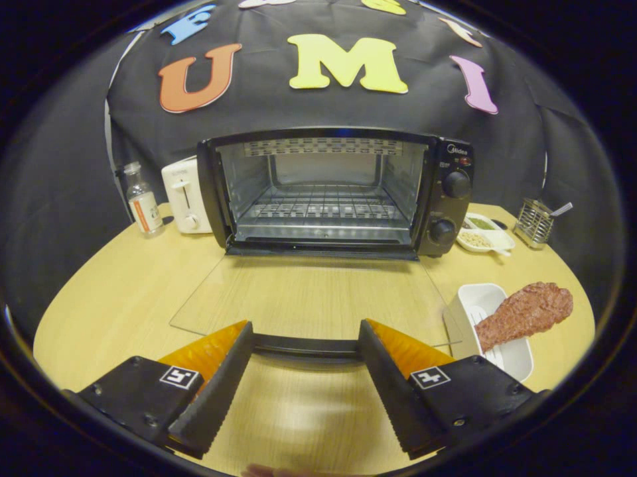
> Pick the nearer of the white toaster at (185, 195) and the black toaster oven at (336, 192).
white toaster
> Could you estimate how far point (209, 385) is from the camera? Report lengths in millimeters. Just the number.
61
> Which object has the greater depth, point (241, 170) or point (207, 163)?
point (241, 170)
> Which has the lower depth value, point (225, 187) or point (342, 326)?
point (342, 326)
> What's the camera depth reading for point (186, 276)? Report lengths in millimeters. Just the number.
264
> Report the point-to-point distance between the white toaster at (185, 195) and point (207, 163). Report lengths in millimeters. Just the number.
136
